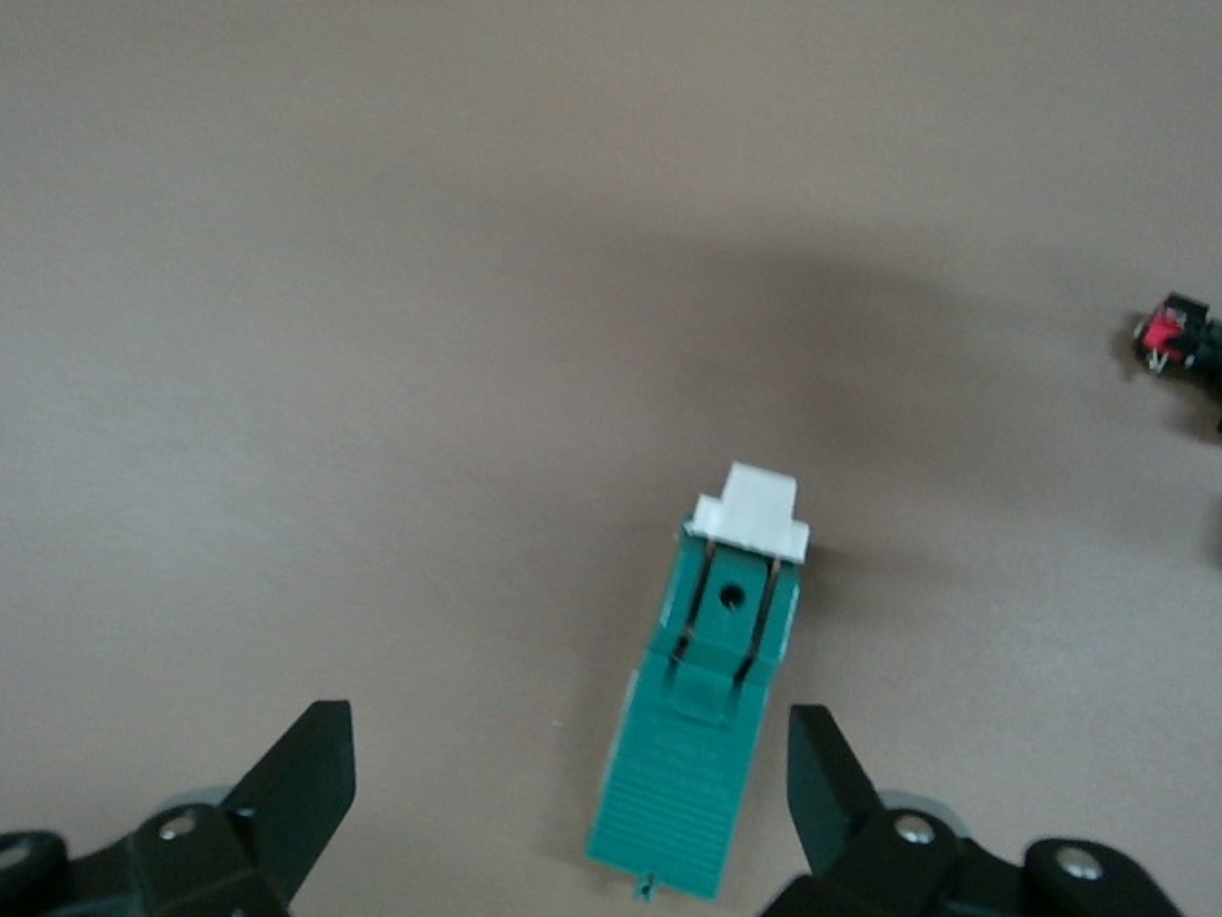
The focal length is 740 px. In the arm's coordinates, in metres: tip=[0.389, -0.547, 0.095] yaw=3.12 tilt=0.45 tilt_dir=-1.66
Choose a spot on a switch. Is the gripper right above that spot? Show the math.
Switch: at (707, 747)
Spot straight below the gripper: (582, 745)
Gap right in the image ~ 0.041 m
Gap up in the image ~ -0.002 m
Image right, in the arm's axes = (cos(yaw), sin(yaw)) = (cos(3.12), sin(3.12)) = (-1.000, 0.022)
Image up, in the arm's axes = (-sin(yaw), cos(yaw)) = (-0.022, -1.000)
Move = gap right * image right + gap up * image up = 0.041 * (-1.000, 0.022) + (-0.002) * (-0.022, -1.000) = (-0.041, 0.003) m
New position = tip + move = (0.389, -0.547) + (-0.041, 0.003) = (0.348, -0.544) m
Distance to move = sqrt((-0.041)**2 + 0.003**2) = 0.041 m
Lined up (within 0.02 m)? 0.041 >= 0.02, so no
